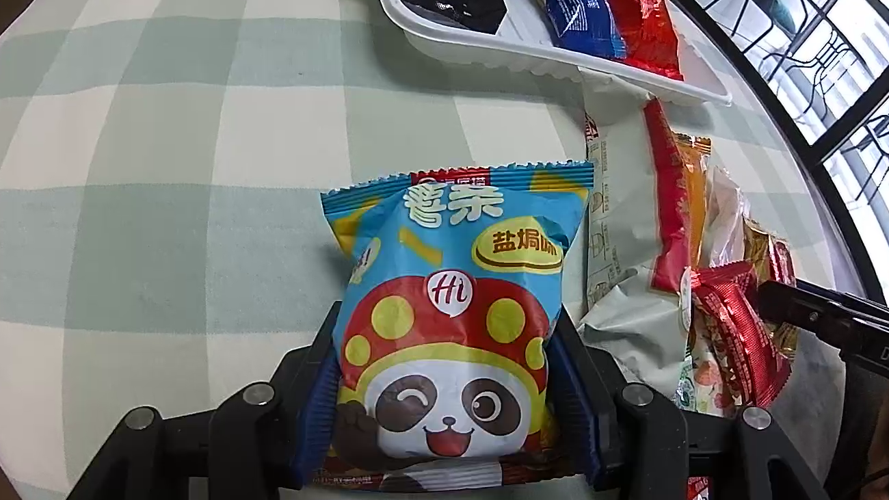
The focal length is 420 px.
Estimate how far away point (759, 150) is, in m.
0.31
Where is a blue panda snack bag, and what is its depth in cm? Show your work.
Location: (454, 308)
Opposite edges: (336, 323), (553, 327)
Size in the image = √((553 - 336)² + (327 - 323)²) = 217 px
Actual size ≈ 5.2 cm
Depth = focal length × actual size / size in the image = 420 × 5.2 / 217 = 10.1 cm
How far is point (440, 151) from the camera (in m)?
0.18
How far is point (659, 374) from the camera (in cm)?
11.8
